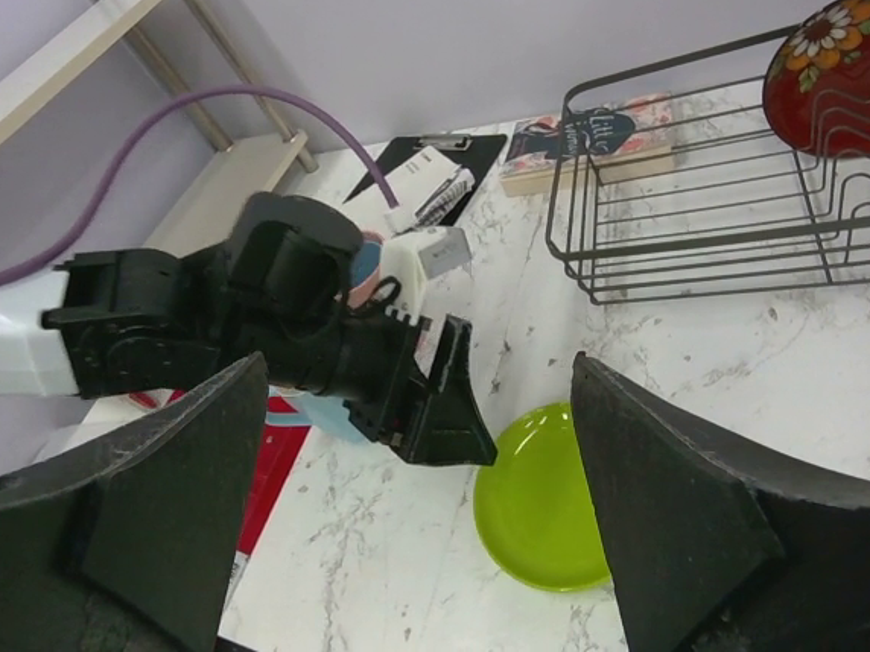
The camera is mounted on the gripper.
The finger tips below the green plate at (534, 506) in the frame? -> no
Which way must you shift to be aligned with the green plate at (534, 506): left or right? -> right
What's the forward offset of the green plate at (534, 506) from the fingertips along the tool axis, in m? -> around 0.093 metres
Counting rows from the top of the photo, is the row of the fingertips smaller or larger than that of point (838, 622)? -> smaller
